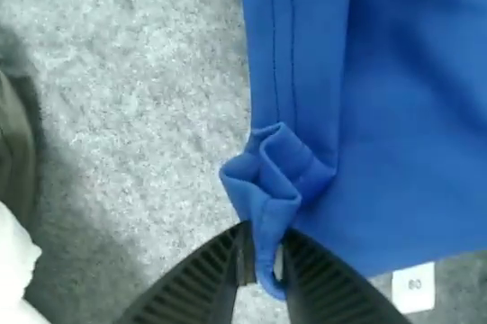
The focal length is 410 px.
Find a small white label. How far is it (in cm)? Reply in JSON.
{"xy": [413, 285], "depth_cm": 20.1}
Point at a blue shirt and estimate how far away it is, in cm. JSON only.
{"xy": [422, 83], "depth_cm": 15.8}
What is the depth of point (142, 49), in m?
0.164
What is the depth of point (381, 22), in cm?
15.1
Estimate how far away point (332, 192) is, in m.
0.162
